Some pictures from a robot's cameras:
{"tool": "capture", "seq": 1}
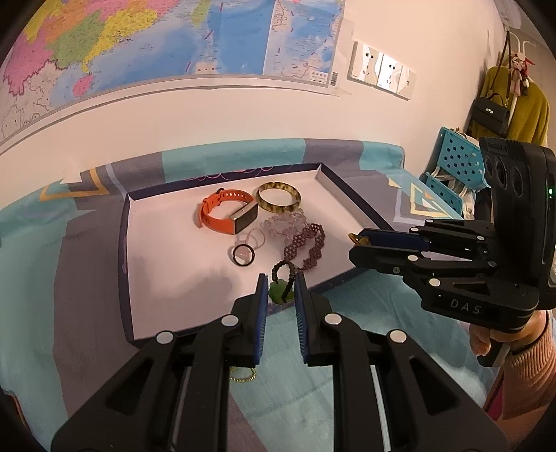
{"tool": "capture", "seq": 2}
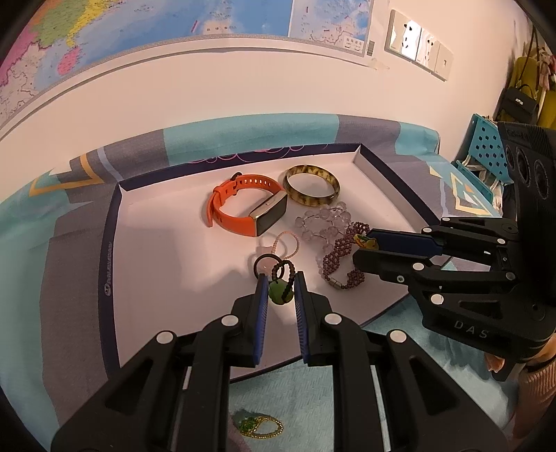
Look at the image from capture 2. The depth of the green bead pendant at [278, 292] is 12.9 centimetres.
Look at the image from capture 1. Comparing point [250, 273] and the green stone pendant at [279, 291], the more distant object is point [250, 273].
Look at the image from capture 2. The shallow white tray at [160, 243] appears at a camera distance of 16.0 centimetres.
